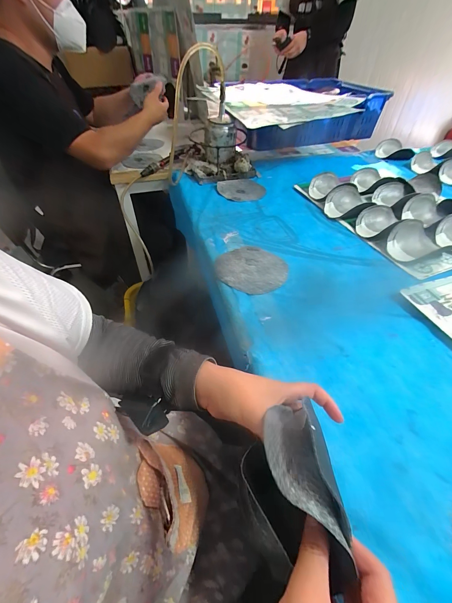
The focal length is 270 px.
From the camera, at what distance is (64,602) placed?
183mm

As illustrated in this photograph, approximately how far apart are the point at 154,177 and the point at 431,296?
2.771 ft

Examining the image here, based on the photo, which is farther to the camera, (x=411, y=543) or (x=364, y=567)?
(x=411, y=543)

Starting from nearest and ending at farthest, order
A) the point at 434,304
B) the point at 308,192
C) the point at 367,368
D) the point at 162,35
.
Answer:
the point at 367,368, the point at 434,304, the point at 308,192, the point at 162,35

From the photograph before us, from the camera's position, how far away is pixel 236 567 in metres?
0.44

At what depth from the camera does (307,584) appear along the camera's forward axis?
17.2 centimetres

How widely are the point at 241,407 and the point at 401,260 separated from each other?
548 mm

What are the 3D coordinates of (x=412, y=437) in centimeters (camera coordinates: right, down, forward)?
(23.8, 17.4, 34.0)

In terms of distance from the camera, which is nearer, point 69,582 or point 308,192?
point 69,582

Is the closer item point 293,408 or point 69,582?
point 69,582

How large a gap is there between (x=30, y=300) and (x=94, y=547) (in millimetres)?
218

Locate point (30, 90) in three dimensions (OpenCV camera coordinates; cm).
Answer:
(-50.8, -54.9, 69.4)

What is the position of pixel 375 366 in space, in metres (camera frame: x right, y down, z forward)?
(0.232, 0.100, 0.415)

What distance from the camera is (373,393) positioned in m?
0.38

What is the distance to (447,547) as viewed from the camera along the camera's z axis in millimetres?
269

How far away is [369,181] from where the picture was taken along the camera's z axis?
0.85 meters

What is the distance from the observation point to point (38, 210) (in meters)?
0.95

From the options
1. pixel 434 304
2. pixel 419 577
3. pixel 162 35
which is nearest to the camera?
pixel 419 577

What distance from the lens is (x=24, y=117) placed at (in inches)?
28.92

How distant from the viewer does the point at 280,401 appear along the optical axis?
286 millimetres

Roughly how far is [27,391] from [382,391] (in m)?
0.42

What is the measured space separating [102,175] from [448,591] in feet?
3.52

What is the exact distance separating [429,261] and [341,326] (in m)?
0.31
